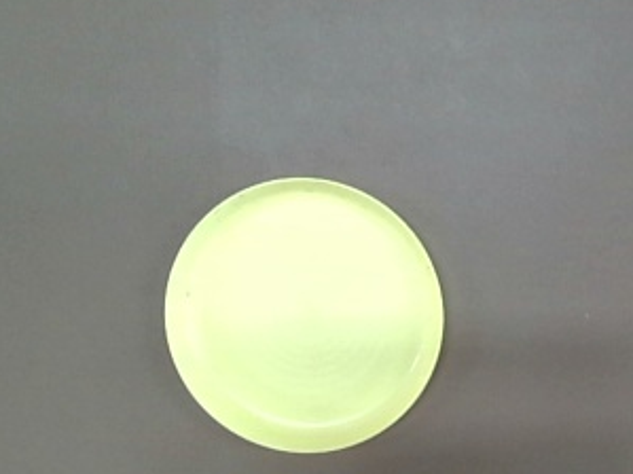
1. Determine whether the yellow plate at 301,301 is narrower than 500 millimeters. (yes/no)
Yes
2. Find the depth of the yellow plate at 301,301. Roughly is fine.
Maybe 56 centimeters.
